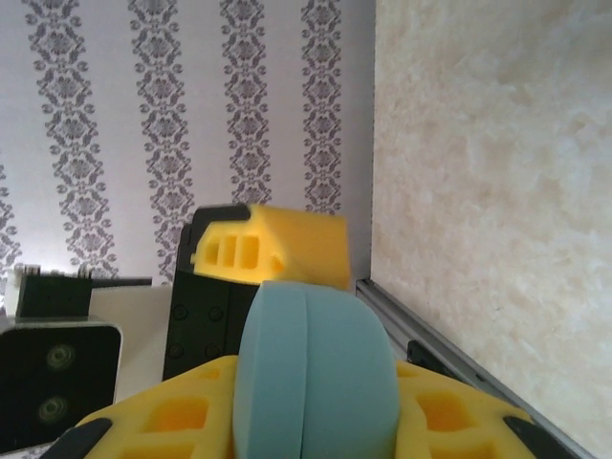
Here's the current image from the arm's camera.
How far is the spot at pixel (174, 18) from me, looking through this camera? Round it. Spell it out.

fifty-eight centimetres

depth from camera for the spot at pixel (380, 78)
Round it. Spell it out.

sixty centimetres

Okay, how far behind the spot at pixel (99, 399) does the spot at pixel (536, 406) sit? Round it. Spell it out.

twenty-one centimetres

Identify the one closer to the camera: the spot at pixel (176, 163) or the spot at pixel (210, 255).

the spot at pixel (210, 255)

distance from camera to the spot at pixel (405, 13)? Round it. Spell it out.

fifty-one centimetres

Distance from the spot at pixel (210, 255) to the spot at pixel (536, 406)? Round it. Spell it out.

thirty-seven centimetres

